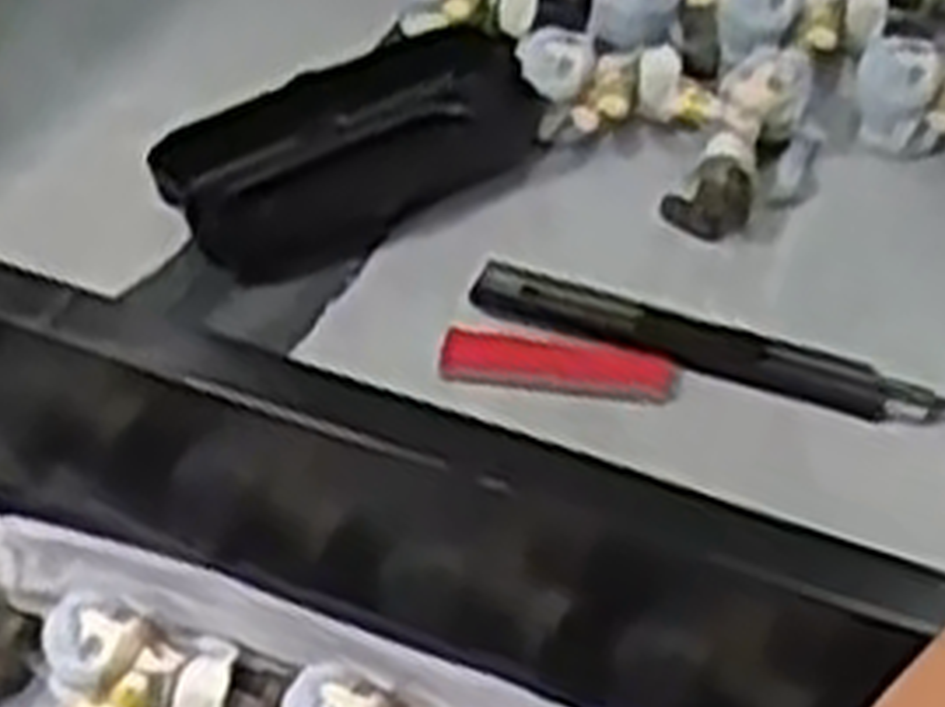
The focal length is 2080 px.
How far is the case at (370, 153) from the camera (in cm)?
62.6
